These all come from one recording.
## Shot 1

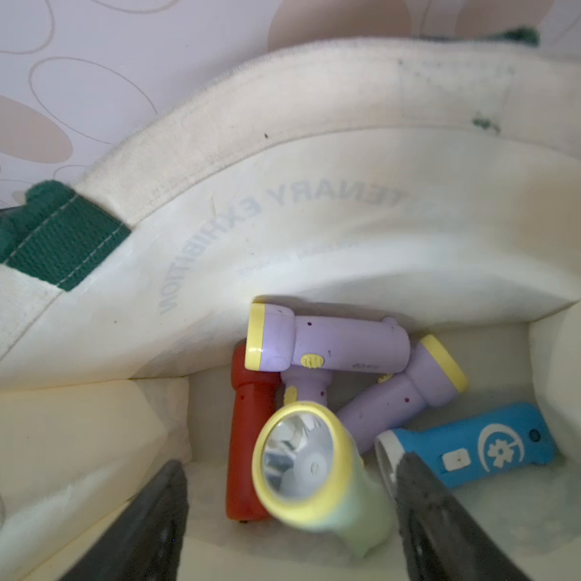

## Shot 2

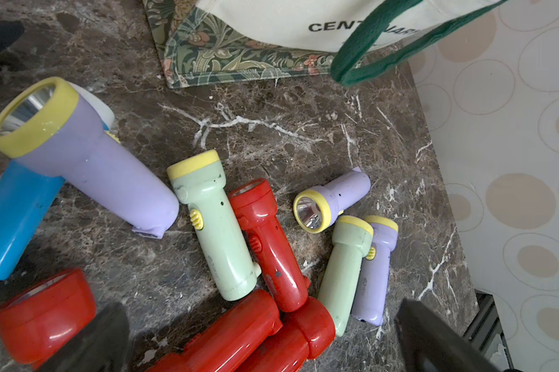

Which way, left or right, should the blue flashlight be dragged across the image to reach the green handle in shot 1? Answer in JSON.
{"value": "left"}
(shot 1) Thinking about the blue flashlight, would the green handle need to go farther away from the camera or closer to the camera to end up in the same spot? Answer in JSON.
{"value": "farther"}
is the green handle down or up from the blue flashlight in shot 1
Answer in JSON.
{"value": "up"}
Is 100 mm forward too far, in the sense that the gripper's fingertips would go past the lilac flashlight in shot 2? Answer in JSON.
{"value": false}
